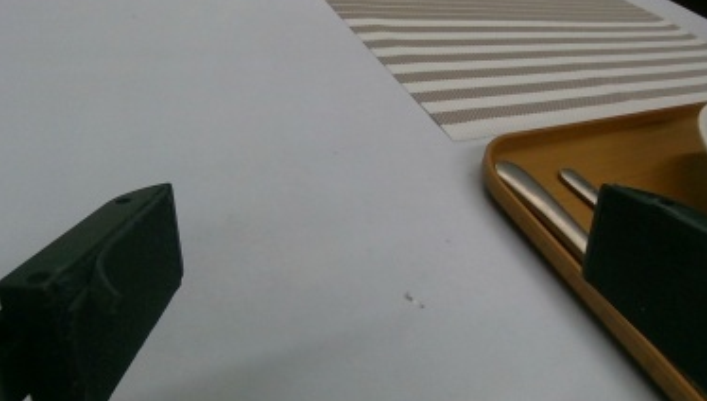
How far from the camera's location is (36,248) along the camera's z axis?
138 mm

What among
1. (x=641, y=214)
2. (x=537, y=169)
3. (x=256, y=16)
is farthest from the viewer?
(x=256, y=16)

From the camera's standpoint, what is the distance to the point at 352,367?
5.36 inches

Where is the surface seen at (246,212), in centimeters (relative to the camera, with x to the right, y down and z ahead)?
(-4.5, 0.5, 17.0)

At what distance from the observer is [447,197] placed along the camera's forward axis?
0.203 metres

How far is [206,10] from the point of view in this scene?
0.929ft

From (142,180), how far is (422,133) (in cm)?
14.8

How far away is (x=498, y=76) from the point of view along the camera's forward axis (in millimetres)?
312

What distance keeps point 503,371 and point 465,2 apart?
1.231 ft

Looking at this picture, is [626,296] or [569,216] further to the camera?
[569,216]

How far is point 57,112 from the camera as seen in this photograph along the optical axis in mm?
185

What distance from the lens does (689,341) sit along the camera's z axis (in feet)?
0.248

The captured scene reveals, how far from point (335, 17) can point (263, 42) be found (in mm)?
78

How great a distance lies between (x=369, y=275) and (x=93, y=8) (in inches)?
9.79

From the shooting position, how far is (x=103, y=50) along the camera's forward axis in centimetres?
22.5

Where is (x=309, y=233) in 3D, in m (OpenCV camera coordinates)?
(-0.019, 0.014, 0.170)

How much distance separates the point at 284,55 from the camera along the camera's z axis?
0.263 m

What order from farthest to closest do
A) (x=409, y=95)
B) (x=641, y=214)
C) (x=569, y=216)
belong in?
(x=409, y=95), (x=569, y=216), (x=641, y=214)

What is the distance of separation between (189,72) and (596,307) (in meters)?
0.230

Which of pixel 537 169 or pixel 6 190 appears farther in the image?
pixel 537 169

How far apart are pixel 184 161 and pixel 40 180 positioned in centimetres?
5.5

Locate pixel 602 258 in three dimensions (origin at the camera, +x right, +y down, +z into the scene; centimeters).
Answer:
(5.5, 1.3, 9.3)

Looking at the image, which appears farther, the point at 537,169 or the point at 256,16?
the point at 256,16
